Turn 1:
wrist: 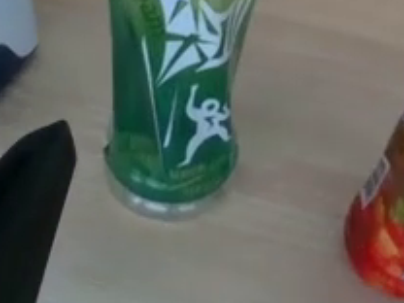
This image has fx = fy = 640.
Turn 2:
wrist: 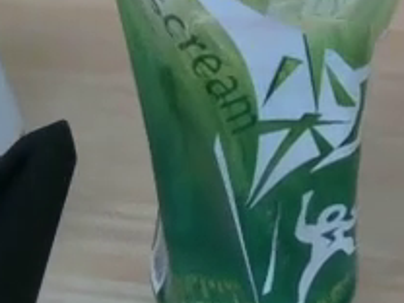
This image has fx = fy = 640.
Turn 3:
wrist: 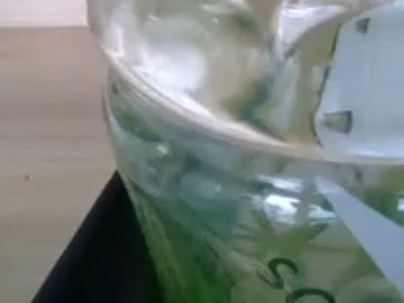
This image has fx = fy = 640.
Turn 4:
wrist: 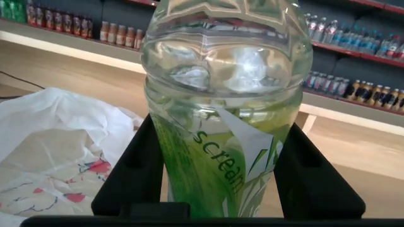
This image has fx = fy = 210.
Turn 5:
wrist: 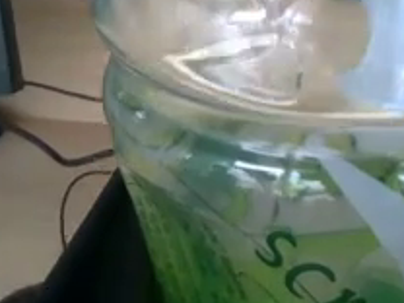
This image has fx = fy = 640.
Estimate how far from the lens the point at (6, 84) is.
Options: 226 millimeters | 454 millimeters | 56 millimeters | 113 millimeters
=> 454 millimeters
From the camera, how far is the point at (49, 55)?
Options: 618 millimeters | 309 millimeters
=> 618 millimeters
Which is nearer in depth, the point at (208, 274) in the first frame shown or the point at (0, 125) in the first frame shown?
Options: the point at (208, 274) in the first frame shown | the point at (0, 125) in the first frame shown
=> the point at (208, 274) in the first frame shown
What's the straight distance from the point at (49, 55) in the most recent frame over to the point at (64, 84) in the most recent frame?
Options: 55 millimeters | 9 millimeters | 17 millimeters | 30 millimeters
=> 30 millimeters
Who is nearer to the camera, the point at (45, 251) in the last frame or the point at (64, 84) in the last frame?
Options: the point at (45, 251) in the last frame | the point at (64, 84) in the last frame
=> the point at (45, 251) in the last frame
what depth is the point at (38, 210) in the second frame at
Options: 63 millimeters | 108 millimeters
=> 108 millimeters
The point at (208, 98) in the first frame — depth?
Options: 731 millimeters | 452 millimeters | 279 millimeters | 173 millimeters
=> 279 millimeters
